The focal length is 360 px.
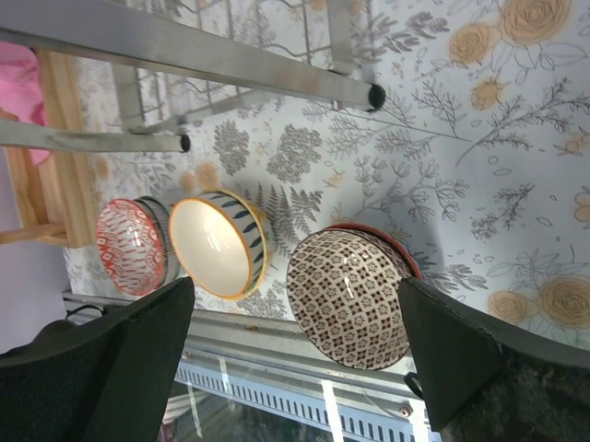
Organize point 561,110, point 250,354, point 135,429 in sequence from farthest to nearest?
point 250,354 → point 561,110 → point 135,429

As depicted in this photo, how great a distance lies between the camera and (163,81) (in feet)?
1.548

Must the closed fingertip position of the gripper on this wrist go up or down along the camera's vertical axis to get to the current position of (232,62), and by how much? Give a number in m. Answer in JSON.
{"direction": "up", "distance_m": 0.099}

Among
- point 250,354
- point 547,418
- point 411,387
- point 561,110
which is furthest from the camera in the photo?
point 250,354

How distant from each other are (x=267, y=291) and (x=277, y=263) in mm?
42

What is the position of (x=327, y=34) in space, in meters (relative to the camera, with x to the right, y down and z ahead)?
(0.027, -0.174, 0.327)

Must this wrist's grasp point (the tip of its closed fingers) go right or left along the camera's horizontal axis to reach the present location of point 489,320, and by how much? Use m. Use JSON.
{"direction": "right", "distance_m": 0.047}

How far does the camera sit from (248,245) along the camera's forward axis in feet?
1.099

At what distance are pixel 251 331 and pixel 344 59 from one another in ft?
1.098

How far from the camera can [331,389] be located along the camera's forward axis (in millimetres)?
403

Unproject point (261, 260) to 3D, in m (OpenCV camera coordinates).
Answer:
(-0.036, 0.034, 0.354)

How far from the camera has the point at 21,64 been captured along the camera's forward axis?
562 millimetres

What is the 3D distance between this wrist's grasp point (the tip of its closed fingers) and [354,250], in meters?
0.131

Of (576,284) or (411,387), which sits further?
(411,387)

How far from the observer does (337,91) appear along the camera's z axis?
0.843 feet

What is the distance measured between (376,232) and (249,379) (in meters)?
0.317

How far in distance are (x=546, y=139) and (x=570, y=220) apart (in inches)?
2.32

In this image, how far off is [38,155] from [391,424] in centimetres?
78.8

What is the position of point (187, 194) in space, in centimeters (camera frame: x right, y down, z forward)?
(-14.9, -4.1, 48.6)

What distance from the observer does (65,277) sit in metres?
0.820

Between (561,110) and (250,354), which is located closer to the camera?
(561,110)

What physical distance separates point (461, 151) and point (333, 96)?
0.367 feet

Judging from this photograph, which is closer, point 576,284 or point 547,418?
point 547,418

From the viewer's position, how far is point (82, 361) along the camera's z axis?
71 mm

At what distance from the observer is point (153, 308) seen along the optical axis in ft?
0.343

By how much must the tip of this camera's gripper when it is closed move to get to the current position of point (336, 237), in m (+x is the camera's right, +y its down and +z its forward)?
(0.030, -0.009, 0.129)

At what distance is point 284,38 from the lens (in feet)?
1.162
